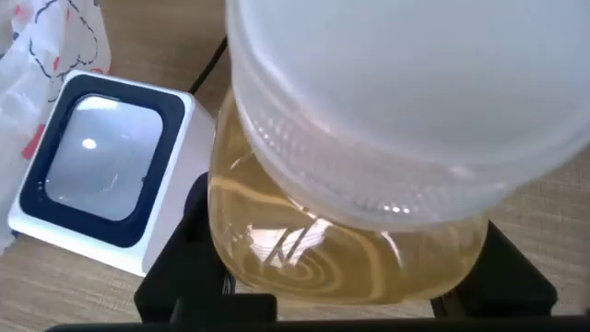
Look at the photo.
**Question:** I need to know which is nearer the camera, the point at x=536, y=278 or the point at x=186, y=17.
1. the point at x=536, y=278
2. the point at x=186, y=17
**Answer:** 1

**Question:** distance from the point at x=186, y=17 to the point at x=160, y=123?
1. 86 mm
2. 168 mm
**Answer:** 2

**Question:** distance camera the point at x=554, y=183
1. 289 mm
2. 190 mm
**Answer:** 2

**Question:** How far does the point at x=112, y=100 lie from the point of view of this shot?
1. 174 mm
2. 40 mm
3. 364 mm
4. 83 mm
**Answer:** 1

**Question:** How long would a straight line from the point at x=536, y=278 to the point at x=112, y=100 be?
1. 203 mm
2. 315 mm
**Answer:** 1

